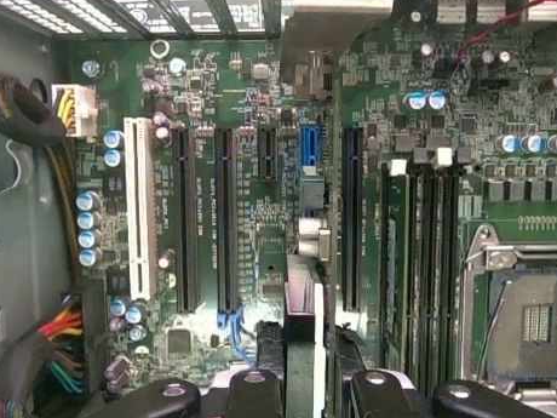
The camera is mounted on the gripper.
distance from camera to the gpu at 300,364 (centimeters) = 13
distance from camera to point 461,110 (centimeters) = 23
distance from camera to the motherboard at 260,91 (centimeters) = 23
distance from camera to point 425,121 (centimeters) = 23
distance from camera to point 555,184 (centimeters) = 23
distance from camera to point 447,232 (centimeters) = 24
